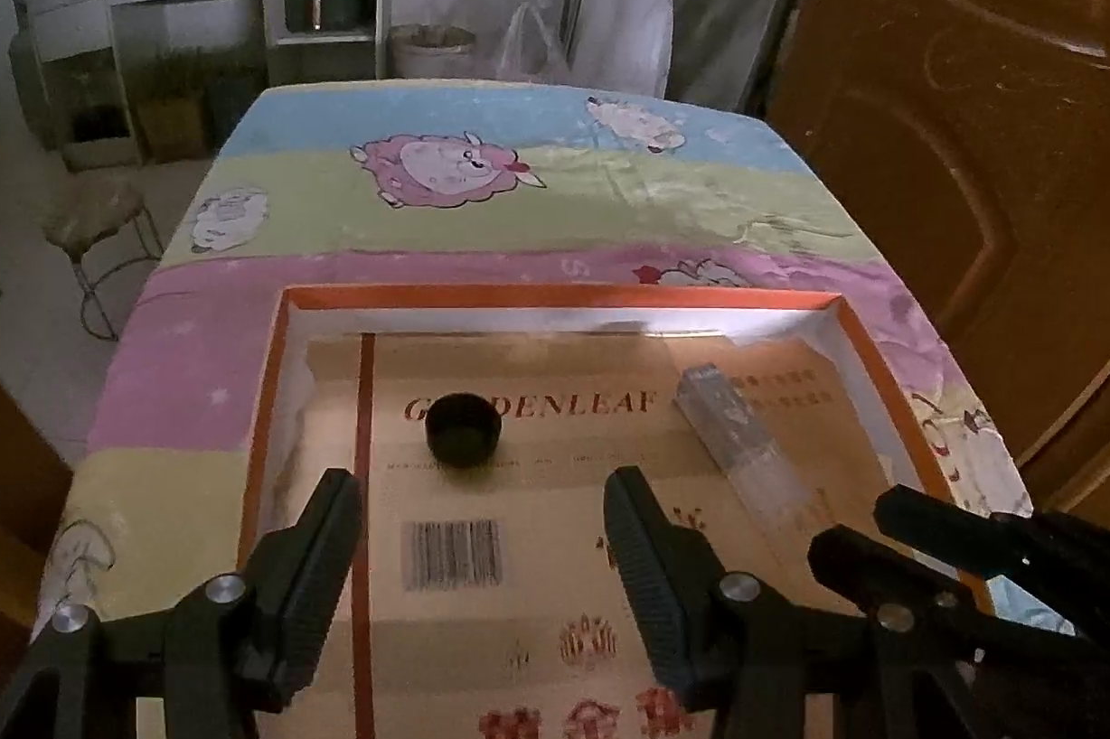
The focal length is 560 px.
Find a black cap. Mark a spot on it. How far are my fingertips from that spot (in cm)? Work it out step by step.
Where the fingertips would meet: pixel (486, 480), depth: about 13.1 cm
Black cap: pixel (465, 428), depth: about 22.0 cm
Forward = object depth - fingertip depth = 22.0 - 13.1 = 8.9 cm
Right of the fingertips: about -0.9 cm
Down from the fingertips: about 0.2 cm
Straight-line distance = sqrt(forward^2 + right^2 + down^2) = sqrt(8.9^2 + (-0.9)^2 + 0.2^2) = 8.9 cm
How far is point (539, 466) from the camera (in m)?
0.221
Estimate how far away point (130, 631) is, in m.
0.065
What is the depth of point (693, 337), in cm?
27.9
